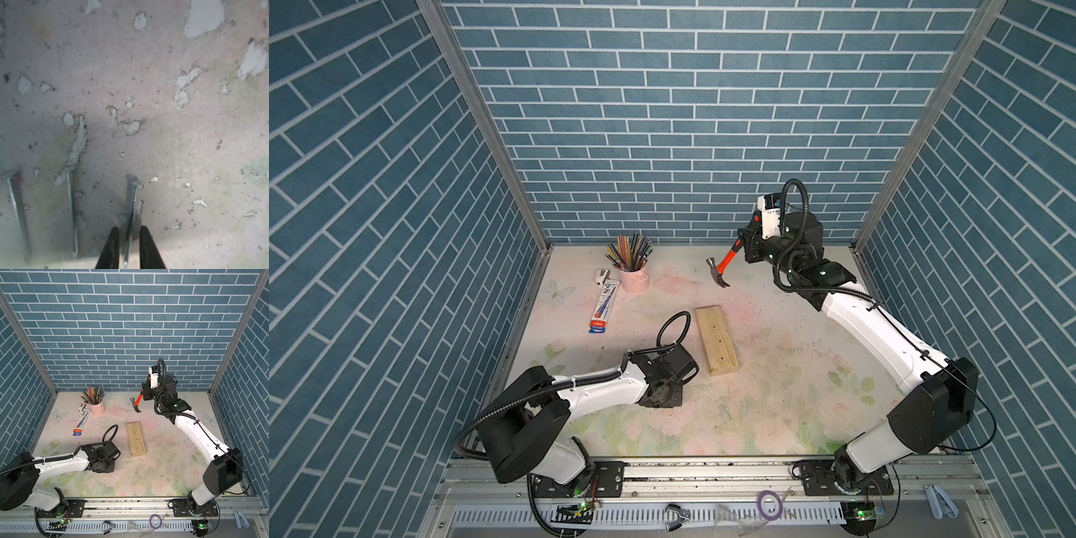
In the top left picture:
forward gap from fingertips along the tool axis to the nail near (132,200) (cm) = 0.6
